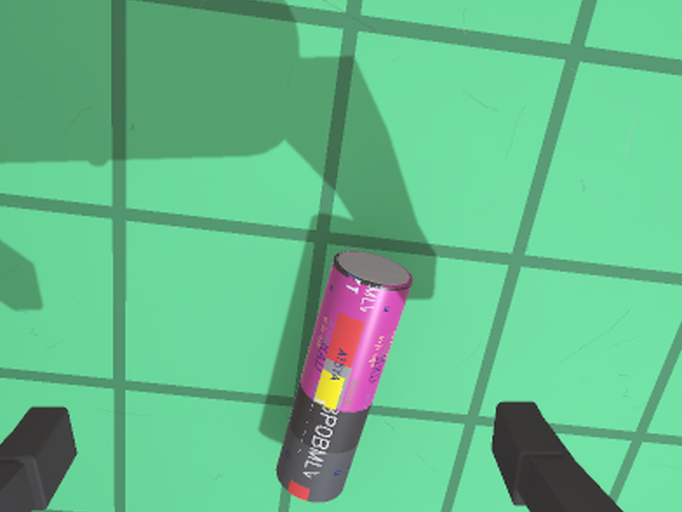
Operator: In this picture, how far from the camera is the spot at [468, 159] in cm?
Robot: 15.3
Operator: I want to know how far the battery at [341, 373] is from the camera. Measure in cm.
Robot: 15.1
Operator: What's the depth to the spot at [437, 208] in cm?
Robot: 15.7
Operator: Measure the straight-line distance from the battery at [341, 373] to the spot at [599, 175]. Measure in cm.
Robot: 8.4
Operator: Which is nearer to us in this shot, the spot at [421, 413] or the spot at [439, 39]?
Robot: spot at [439, 39]
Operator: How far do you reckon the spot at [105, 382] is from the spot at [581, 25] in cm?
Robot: 15.9
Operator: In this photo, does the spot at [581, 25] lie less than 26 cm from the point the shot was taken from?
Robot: Yes
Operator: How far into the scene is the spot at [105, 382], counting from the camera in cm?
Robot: 17.3
